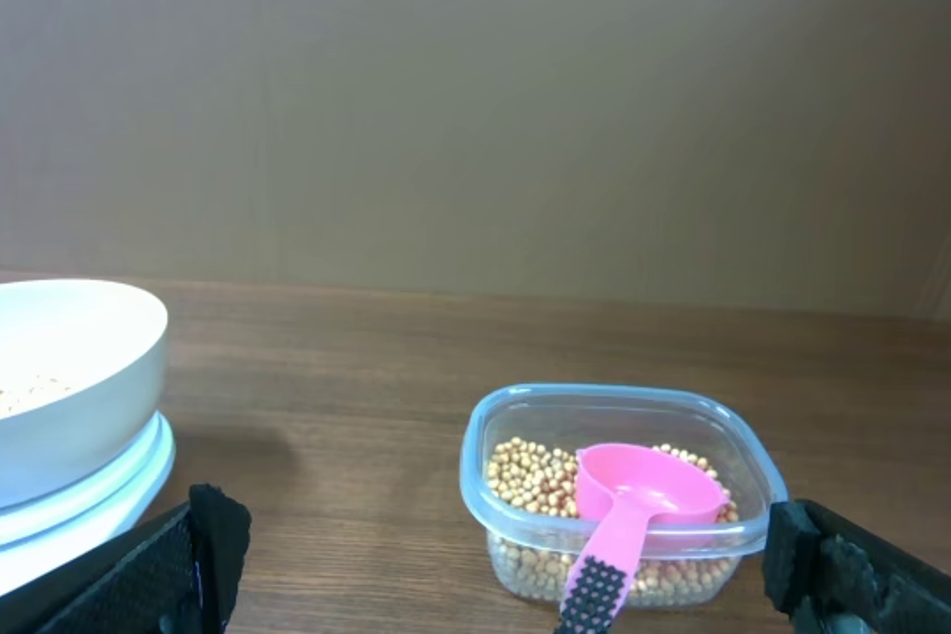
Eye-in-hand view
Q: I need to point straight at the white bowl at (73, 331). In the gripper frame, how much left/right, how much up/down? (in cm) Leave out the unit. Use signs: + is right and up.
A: (-28.7, -9.3)
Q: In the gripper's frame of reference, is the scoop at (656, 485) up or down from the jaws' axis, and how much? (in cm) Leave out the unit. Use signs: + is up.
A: -13.9
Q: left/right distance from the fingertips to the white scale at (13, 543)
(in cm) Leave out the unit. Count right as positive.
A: -24.1
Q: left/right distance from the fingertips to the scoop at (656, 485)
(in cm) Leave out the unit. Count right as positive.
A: 7.9
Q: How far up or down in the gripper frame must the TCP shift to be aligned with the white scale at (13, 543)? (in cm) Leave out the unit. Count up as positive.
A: -14.4
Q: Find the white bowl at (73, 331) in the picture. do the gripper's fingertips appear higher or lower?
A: lower
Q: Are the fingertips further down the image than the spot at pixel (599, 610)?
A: no
